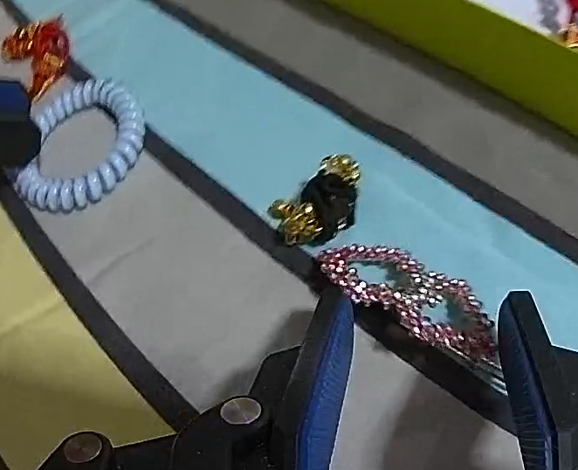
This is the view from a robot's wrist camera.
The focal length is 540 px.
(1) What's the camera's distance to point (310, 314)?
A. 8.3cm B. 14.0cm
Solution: B. 14.0cm
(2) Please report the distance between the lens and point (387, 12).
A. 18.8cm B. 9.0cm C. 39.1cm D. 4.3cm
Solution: A. 18.8cm
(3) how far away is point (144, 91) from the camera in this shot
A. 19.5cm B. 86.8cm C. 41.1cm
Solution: A. 19.5cm
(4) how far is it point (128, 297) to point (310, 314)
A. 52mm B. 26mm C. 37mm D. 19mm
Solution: A. 52mm
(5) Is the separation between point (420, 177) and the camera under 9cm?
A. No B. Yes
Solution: A. No
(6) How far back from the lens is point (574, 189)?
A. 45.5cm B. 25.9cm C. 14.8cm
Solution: C. 14.8cm
